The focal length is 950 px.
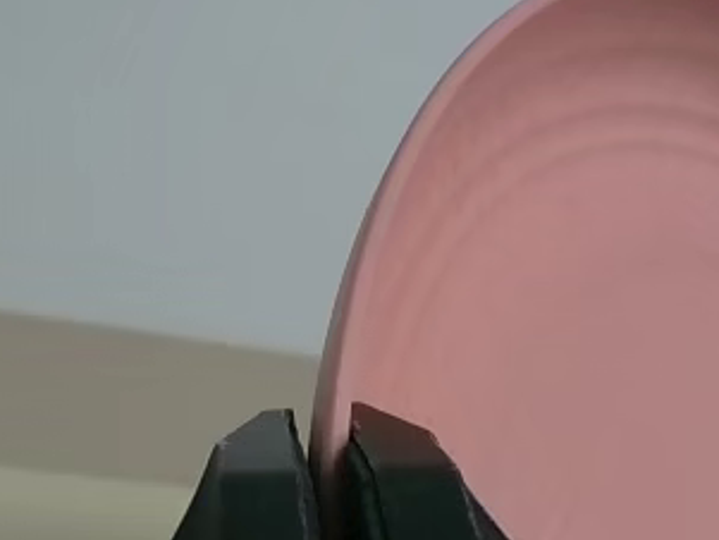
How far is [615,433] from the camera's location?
0.144 metres

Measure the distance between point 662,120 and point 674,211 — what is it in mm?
15

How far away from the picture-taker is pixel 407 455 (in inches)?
3.20

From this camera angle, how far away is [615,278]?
0.157m

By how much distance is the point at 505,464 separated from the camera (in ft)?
0.429

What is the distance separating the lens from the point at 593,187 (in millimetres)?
158

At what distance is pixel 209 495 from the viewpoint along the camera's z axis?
75 millimetres

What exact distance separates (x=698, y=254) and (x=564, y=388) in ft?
0.144

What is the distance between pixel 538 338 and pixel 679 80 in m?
0.058

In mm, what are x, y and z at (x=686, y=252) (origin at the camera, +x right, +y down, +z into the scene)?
(55, -3, 169)

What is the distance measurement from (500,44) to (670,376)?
5.9 centimetres

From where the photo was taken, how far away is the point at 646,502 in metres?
0.142

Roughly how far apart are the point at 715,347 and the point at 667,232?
21mm

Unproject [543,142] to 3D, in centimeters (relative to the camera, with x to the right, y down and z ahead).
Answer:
(2.7, -1.9, 15.1)

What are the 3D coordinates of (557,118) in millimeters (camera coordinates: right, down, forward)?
(30, -23, 153)

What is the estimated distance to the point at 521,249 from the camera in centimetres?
14.6

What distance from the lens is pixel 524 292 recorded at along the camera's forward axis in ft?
0.474
